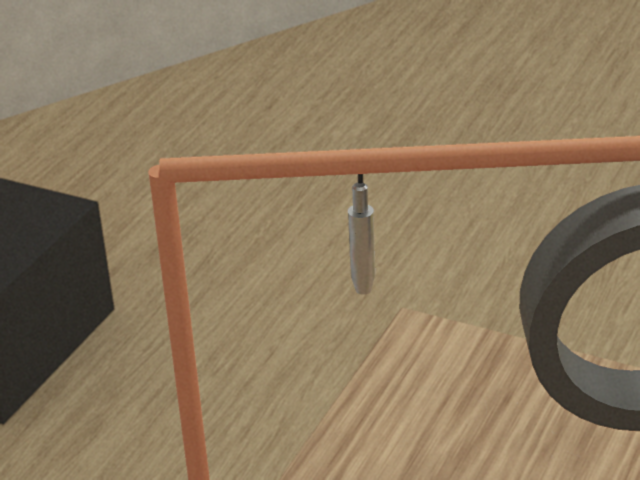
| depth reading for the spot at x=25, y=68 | 313 centimetres |
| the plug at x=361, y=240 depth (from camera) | 54 centimetres |
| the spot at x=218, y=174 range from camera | 52 centimetres |
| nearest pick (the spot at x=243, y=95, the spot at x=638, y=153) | the spot at x=638, y=153 |
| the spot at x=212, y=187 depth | 290 centimetres |
